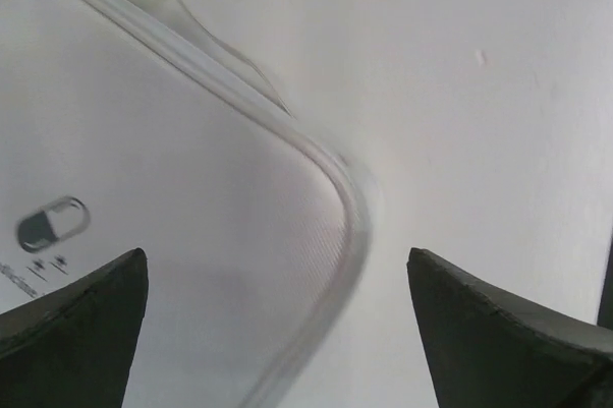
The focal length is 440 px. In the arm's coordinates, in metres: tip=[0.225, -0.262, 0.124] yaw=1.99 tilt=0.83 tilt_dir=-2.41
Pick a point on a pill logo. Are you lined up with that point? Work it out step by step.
Pill logo: at (57, 221)
Spot straight below the gripper: (339, 222)
Offset right in the image ≈ -0.123 m
Offset up in the image ≈ 0.006 m
Image right, in the arm's axes = (cos(yaw), sin(yaw)) = (cos(1.99), sin(1.99)) = (-0.407, 0.913)
Image up, in the arm's axes = (-sin(yaw), cos(yaw)) = (-0.913, -0.407)
Move = offset right × image right + offset up × image up = -0.123 × (-0.407, 0.913) + 0.006 × (-0.913, -0.407) = (0.045, -0.115) m
New position = tip + move = (0.225, -0.262) + (0.045, -0.115) = (0.270, -0.377) m
Length of the move = √(0.045² + (-0.115)²) = 0.123 m
Lined up (within 0.02 m)? 0.123 ≥ 0.02, so no
